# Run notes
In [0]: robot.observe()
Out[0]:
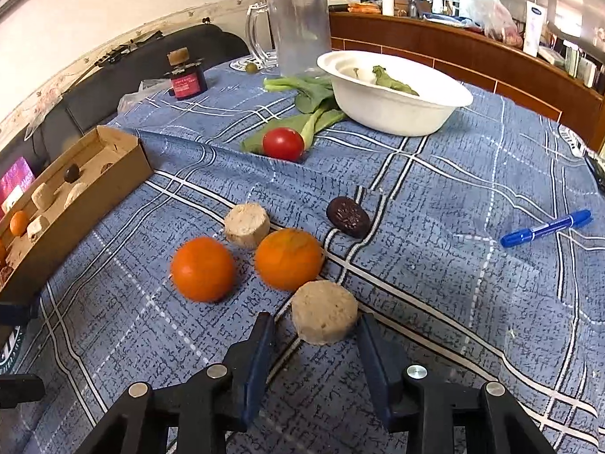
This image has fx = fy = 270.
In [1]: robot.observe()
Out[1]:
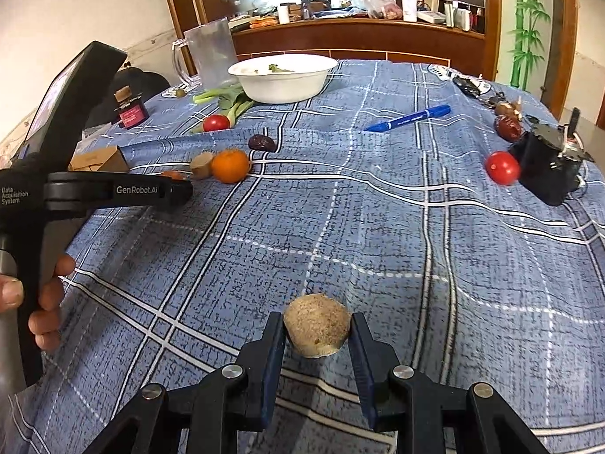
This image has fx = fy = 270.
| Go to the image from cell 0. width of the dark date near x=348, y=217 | 19 millimeters. |
